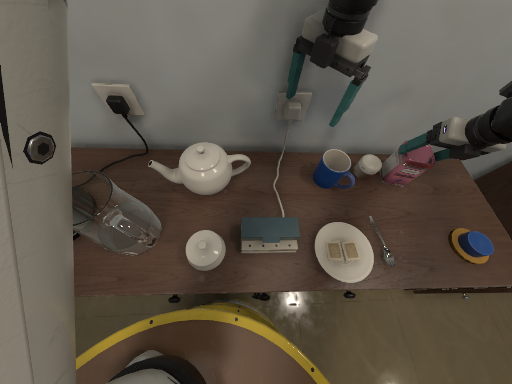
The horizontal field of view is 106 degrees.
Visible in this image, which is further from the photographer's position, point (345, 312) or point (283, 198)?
point (345, 312)

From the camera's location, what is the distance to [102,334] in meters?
1.028

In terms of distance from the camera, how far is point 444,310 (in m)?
1.180

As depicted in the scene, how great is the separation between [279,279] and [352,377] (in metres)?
1.024

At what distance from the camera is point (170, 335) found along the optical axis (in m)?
0.328

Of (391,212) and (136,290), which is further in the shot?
(391,212)

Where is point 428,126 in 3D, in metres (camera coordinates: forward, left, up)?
(0.586, -0.520, 0.197)

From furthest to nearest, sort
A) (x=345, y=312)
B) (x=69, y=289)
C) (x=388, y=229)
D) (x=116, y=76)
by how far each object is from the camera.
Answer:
(x=345, y=312) > (x=388, y=229) > (x=116, y=76) > (x=69, y=289)

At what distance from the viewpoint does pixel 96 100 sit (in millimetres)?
485

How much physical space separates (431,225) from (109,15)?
889 mm

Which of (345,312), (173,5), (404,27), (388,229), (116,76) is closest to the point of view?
(173,5)

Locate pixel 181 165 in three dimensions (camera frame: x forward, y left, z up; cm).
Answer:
(47.8, 18.3, 6.5)

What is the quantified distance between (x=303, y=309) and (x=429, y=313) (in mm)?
765

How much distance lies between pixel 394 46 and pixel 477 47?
0.569ft

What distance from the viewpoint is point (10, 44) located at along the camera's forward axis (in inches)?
0.77

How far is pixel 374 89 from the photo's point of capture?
0.475m

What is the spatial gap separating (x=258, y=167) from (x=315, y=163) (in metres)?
0.190

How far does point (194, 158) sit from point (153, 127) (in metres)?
0.213

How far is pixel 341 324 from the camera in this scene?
1.114 m

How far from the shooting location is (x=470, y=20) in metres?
0.358

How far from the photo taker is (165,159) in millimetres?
612

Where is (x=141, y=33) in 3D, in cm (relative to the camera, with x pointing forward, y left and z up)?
(36.5, 21.4, 29.7)
